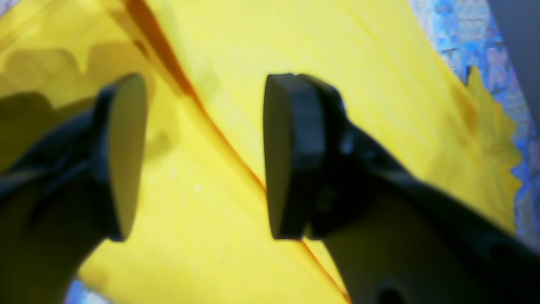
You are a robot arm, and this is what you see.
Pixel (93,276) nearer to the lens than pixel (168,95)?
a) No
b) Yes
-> b) Yes
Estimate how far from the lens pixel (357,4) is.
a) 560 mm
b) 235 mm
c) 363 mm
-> c) 363 mm
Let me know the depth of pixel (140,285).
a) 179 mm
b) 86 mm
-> a) 179 mm
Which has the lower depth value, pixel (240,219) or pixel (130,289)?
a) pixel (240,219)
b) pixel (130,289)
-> b) pixel (130,289)
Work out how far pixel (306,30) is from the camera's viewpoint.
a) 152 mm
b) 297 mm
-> b) 297 mm
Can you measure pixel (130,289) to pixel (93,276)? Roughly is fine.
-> 20 mm
